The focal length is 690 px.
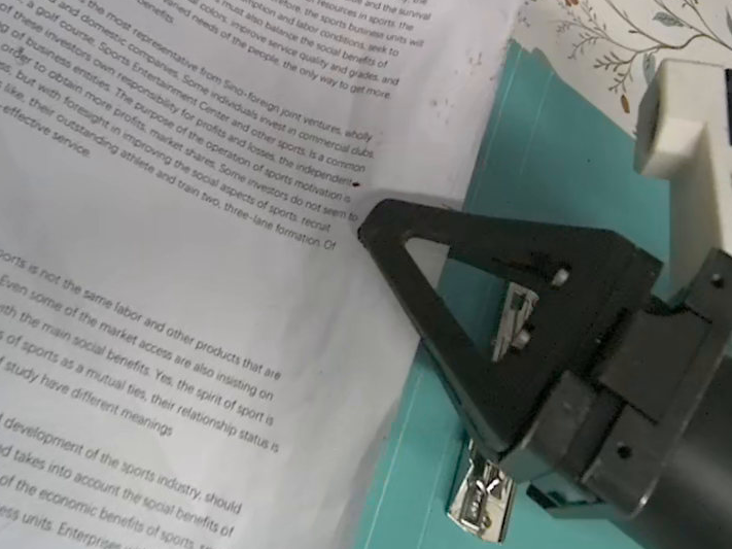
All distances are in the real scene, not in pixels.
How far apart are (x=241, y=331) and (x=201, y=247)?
0.096 feet

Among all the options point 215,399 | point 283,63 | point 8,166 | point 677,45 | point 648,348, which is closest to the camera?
point 648,348

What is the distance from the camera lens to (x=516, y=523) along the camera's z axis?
11.09 inches

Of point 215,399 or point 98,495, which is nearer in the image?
point 98,495

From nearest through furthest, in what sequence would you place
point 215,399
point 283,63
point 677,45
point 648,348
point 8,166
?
point 648,348 → point 8,166 → point 215,399 → point 283,63 → point 677,45

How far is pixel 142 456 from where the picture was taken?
0.22m

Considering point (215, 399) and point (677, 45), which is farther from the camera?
point (677, 45)

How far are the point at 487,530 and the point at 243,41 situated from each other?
0.639 ft

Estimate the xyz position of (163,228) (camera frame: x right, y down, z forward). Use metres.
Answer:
(-0.066, -0.015, 0.228)

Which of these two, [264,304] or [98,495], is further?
[264,304]

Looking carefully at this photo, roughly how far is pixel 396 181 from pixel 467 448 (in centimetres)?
9.8

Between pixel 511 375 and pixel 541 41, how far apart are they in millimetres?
206

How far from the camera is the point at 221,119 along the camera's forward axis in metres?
0.24

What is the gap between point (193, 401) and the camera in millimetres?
225

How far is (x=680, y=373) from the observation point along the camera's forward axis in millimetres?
162

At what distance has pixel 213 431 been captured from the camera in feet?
0.75

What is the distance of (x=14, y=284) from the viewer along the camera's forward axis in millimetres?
204

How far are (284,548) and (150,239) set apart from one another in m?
0.10

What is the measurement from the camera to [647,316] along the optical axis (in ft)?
0.54

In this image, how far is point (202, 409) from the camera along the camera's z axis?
0.23 m

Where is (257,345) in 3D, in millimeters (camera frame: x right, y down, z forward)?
(-36, 21, 239)

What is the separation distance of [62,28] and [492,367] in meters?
0.17

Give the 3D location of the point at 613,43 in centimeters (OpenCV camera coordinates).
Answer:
(13.8, -12.0, 37.2)
